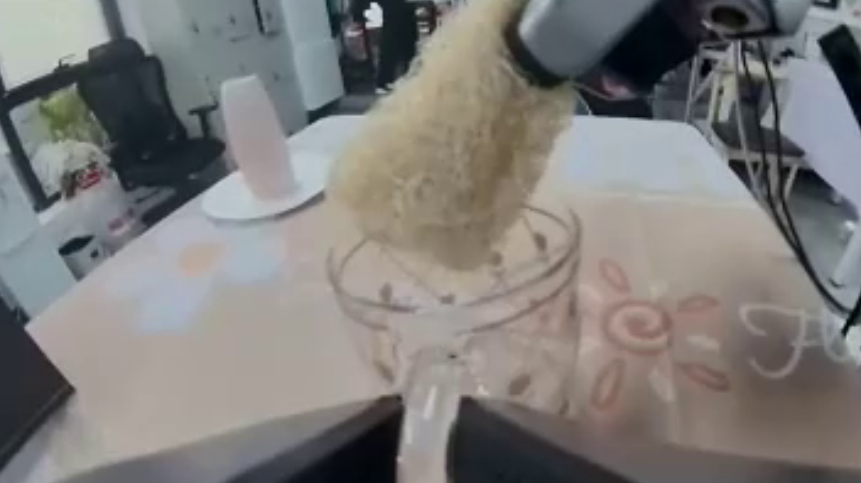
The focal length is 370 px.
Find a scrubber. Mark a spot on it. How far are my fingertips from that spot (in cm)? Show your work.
Where the fingertips would meet: at (450, 385), depth ~ 11.0 cm
Scrubber: at (447, 150), depth ~ 9.4 cm
Forward = object depth - fingertip depth = 9.4 - 11.0 = -1.6 cm
Right of the fingertips ~ -0.2 cm
Down from the fingertips ~ -7.0 cm
Total distance = sqrt(forward**2 + right**2 + down**2) = sqrt((-1.6)**2 + (-0.2)**2 + (-7.0)**2) = 7.2 cm
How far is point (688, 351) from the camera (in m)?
0.171
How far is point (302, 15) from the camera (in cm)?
251.0
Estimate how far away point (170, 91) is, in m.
1.959
